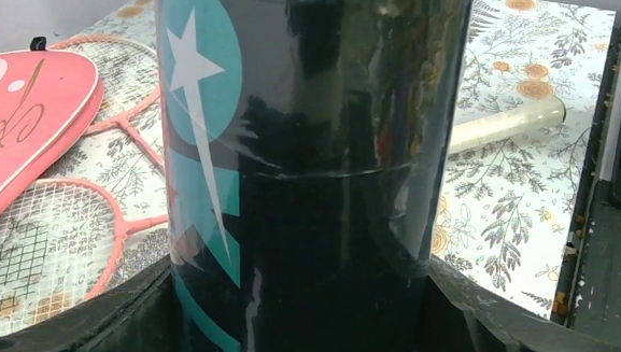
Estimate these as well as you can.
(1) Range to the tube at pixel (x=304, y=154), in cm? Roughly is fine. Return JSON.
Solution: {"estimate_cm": 8}
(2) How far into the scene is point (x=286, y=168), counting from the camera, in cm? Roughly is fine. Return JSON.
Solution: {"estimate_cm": 8}
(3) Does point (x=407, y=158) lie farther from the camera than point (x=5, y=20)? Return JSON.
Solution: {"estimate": false}
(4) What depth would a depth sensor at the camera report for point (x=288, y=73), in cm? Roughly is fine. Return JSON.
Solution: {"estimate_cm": 8}
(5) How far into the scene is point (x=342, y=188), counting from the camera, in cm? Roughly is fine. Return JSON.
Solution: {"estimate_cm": 8}
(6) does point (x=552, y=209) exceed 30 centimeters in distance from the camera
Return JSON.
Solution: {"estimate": true}
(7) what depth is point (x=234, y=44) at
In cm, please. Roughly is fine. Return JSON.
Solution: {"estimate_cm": 8}
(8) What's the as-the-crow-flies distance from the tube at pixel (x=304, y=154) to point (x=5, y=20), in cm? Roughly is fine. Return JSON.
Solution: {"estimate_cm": 72}
